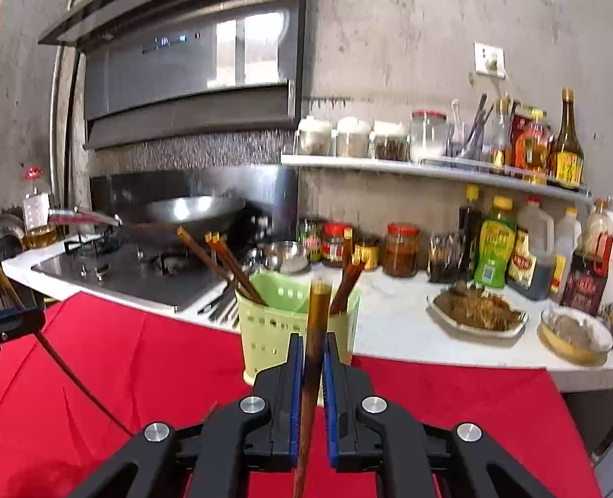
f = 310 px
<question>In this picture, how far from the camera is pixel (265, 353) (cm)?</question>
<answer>Roughly 36.1 cm.</answer>
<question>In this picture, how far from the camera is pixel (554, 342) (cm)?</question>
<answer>Roughly 41.9 cm.</answer>
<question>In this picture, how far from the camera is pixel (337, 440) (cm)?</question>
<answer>Roughly 6.3 cm.</answer>
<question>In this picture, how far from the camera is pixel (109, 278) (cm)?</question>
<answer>Roughly 67.9 cm.</answer>
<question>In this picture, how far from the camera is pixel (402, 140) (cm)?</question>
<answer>Roughly 66.8 cm.</answer>
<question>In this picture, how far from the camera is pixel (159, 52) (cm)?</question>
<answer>Roughly 77.6 cm.</answer>
